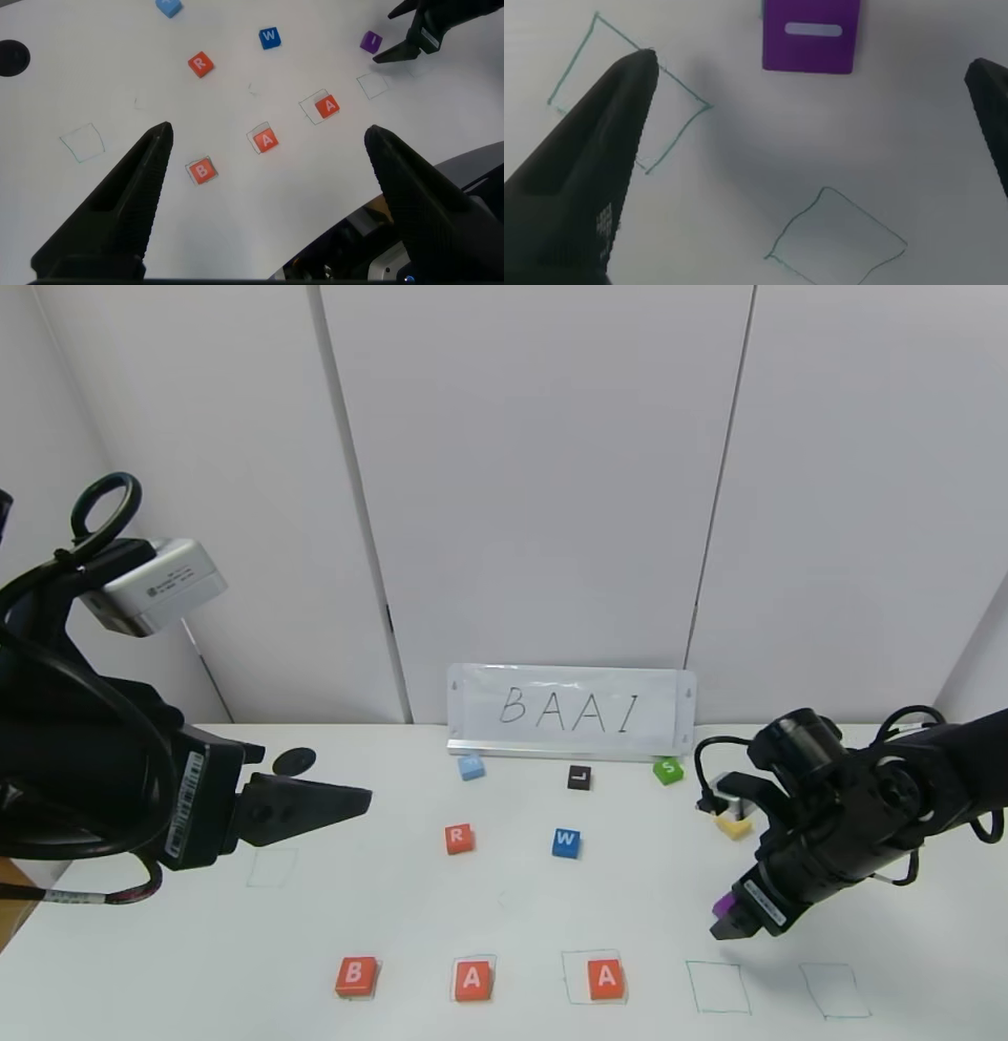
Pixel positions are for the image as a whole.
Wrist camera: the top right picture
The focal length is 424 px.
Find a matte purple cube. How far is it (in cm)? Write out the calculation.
Pixel: (812, 39)
Edge pixels: (764, 20), (857, 25)
Span in the image = sqrt((857 - 764)**2 + (25 - 20)**2) = 93 px
Real span ~ 2.9 cm
Distance = focal length * real span / span in the image = 424 * 2.9 / 93 = 13.2 cm
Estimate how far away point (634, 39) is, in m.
0.153
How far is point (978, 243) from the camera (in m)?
0.185
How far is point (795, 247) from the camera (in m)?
0.191
